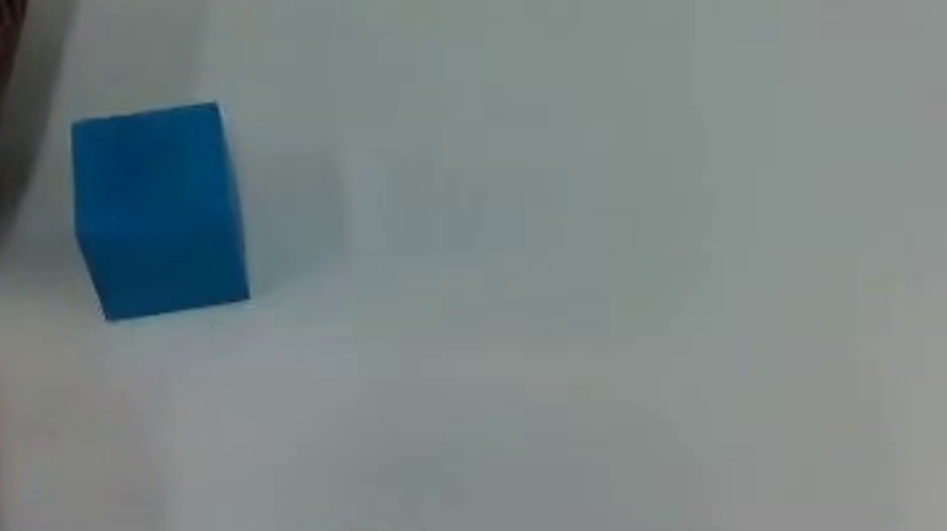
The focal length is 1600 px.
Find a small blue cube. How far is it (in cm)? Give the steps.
Pixel: (159, 232)
Edge pixels: (142, 114), (170, 312)
Span in pixels = √((170 − 142)² + (312 − 114)²) = 200 px
Real span ≈ 6.7 cm
Distance from the camera = focal length × real span ÷ span in pixels = 1600 × 6.7 ÷ 200 = 53.6 cm
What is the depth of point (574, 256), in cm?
55.7
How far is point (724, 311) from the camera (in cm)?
54.2
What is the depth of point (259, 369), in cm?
53.1
